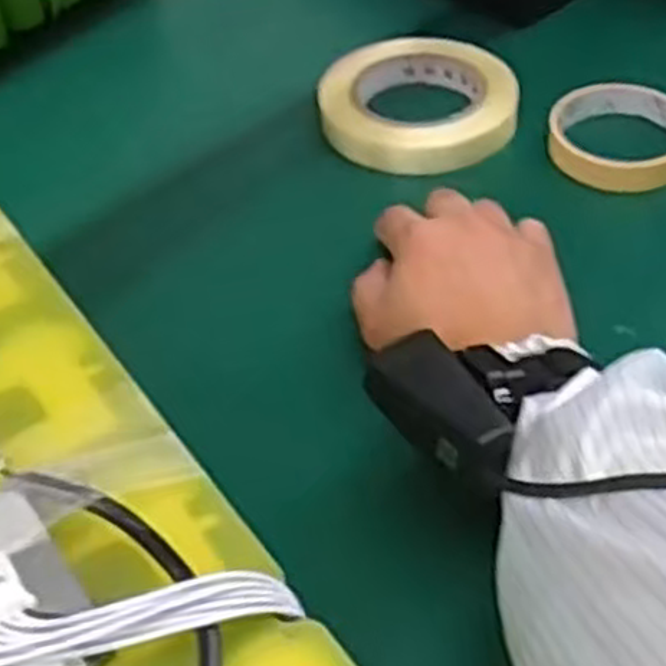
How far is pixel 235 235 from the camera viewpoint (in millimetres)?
614

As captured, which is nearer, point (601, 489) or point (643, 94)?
point (601, 489)

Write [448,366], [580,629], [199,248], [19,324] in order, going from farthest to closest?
[199,248] > [448,366] > [19,324] > [580,629]

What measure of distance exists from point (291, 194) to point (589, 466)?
0.323 metres

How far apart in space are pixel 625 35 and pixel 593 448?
463 millimetres

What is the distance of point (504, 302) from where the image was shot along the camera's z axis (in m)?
0.465

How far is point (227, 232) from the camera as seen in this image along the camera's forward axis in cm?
61.5

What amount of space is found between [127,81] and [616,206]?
0.414 m

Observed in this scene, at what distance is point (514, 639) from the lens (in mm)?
339

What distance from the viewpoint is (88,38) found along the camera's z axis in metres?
0.797

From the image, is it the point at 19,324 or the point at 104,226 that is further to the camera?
the point at 104,226

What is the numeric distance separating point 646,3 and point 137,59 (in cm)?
39.4

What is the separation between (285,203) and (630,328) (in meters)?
0.223

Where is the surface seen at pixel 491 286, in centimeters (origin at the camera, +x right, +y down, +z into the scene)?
(7.3, -2.1, 46.9)

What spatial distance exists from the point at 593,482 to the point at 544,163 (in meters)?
0.307

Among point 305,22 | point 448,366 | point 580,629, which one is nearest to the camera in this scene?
point 580,629

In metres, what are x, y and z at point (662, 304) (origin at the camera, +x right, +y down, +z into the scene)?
(0.172, -0.015, 0.527)

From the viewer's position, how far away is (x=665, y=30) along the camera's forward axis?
0.719 m

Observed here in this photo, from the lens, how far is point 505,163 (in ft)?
2.019

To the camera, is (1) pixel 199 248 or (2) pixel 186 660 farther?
(1) pixel 199 248

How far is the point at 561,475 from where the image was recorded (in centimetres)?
35.5

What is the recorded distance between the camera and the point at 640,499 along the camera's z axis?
1.073 ft

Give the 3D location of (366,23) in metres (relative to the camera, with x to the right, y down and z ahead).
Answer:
(0.028, -0.258, 0.845)
